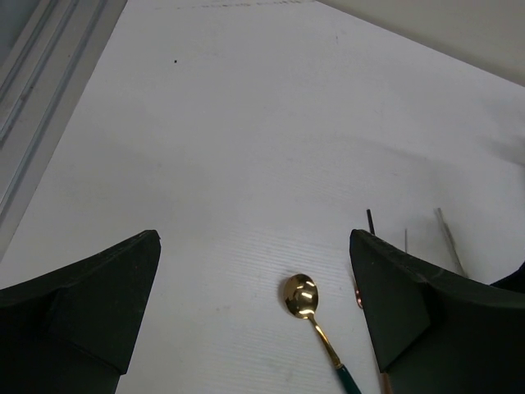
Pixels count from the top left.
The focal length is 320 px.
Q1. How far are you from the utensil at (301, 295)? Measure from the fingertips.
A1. 19.1 cm

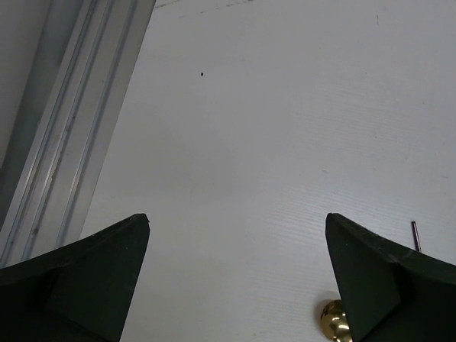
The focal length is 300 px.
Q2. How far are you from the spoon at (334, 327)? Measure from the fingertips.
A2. 21.2 cm

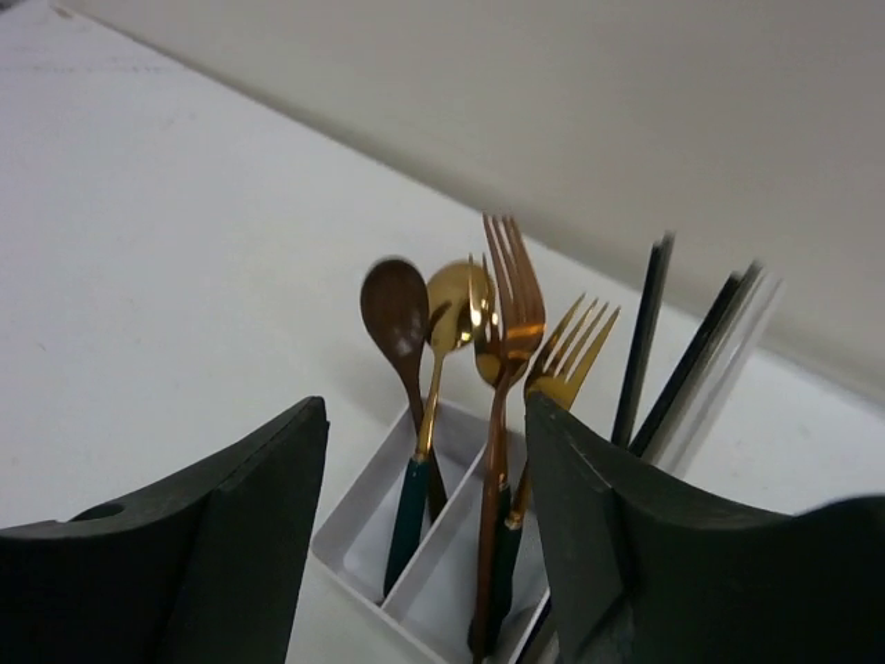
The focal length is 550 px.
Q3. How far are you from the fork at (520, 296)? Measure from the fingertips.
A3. 8.9 cm

